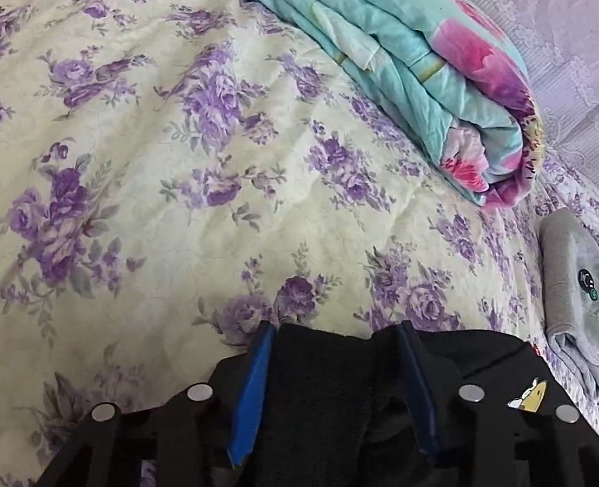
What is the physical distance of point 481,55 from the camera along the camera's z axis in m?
0.21

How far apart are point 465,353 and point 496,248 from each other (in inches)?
6.64

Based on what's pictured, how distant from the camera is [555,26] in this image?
36.7 centimetres

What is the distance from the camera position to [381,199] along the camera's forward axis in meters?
0.19

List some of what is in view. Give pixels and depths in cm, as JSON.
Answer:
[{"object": "folded turquoise floral quilt", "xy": [391, 44], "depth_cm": 22.8}, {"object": "folded grey garment", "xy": [580, 293], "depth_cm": 31.1}]

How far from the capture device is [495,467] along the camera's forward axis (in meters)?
0.05

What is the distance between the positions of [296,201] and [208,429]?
106 mm

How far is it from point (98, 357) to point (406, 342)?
0.10m

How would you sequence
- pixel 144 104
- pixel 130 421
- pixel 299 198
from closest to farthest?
pixel 130 421 → pixel 144 104 → pixel 299 198

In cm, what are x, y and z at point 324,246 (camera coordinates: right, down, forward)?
(1.1, 0.1, 15.0)

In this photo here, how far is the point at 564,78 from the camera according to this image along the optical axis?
420mm

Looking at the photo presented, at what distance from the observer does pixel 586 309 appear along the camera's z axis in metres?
0.30

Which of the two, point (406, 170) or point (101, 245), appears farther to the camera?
point (406, 170)

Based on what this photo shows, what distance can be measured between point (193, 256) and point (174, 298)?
0.02 m

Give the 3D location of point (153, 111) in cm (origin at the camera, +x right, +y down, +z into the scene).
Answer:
(-6.3, -5.6, 12.5)

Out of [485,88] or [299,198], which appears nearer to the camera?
[299,198]

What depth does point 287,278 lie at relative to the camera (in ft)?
0.43

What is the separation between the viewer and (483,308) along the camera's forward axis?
0.636ft
